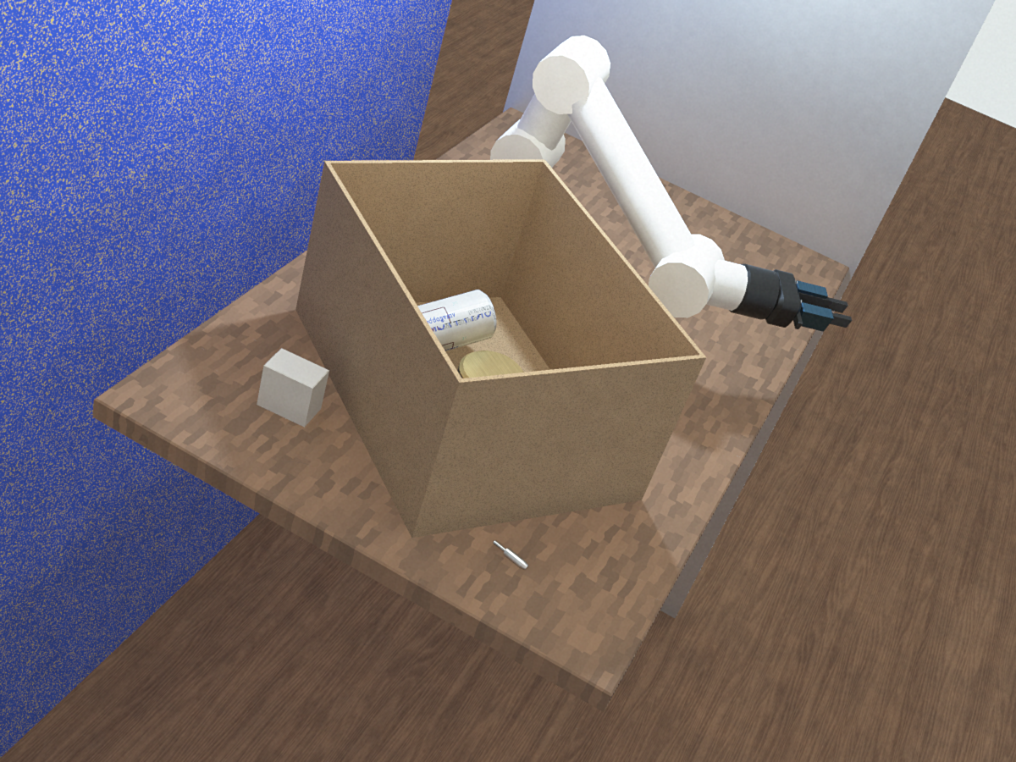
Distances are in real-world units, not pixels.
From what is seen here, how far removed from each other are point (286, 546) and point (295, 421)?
3.622ft

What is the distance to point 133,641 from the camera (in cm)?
222.9

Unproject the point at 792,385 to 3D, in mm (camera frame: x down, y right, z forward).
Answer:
(8, 502, 2234)

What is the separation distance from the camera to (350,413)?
1.474 metres

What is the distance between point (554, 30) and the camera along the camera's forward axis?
2.110m

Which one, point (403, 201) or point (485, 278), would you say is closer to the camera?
point (403, 201)

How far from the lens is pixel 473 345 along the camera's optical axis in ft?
5.386

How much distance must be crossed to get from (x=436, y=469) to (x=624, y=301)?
33.7 cm

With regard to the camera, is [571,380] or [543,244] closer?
[571,380]

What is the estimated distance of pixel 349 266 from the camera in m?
1.438

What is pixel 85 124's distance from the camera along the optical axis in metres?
1.422

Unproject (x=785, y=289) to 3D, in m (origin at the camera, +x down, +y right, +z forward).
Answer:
(-0.116, 0.355, 1.615)

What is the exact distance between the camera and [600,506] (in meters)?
1.469

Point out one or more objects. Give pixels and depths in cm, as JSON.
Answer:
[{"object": "plug", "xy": [512, 556], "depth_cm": 135.8}]

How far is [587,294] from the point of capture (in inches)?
61.07

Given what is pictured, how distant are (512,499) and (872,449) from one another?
2.101 meters

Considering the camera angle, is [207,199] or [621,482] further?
[207,199]

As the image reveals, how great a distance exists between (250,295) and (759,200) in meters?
0.911
